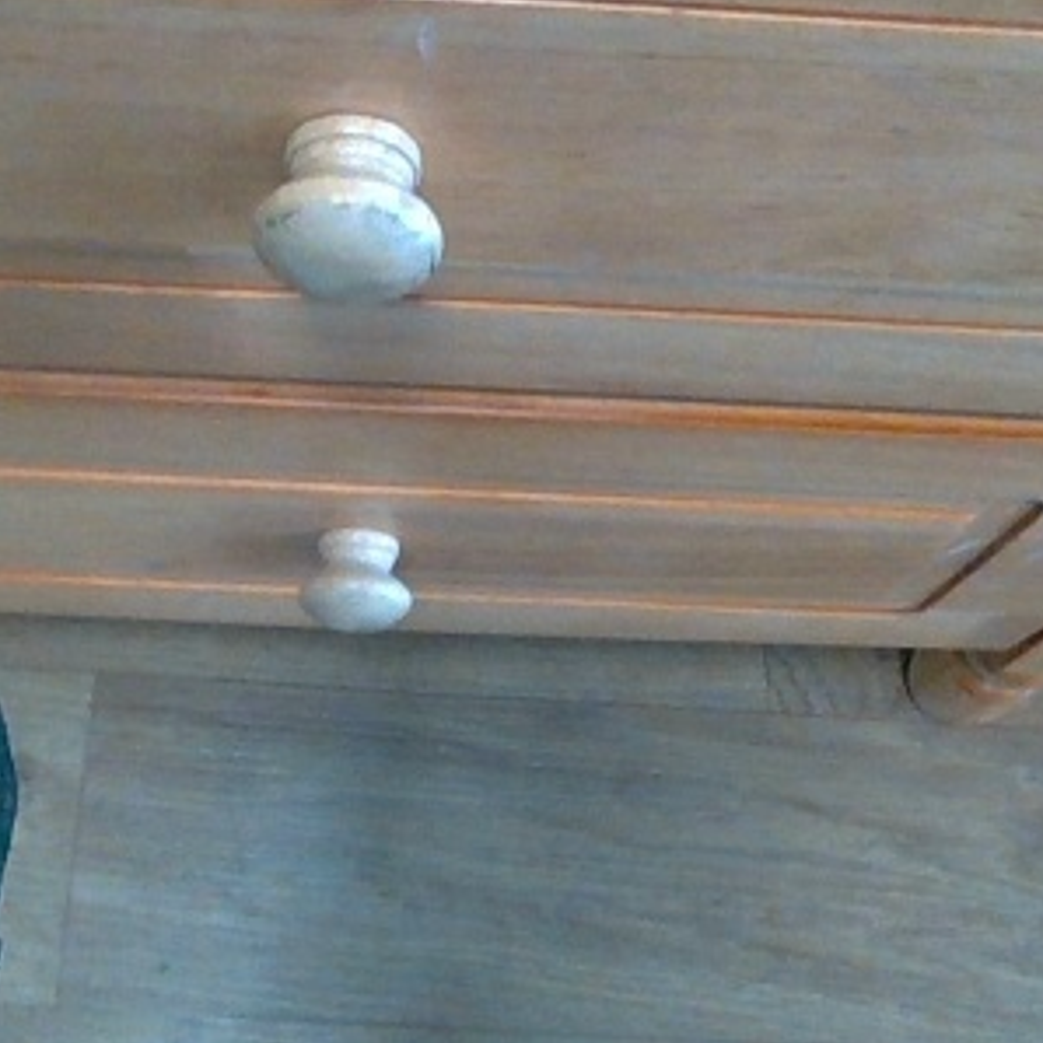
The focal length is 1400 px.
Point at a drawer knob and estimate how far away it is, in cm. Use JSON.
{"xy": [348, 232], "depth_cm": 17.3}
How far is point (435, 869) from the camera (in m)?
0.463
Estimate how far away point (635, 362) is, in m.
0.239
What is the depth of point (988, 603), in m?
0.356
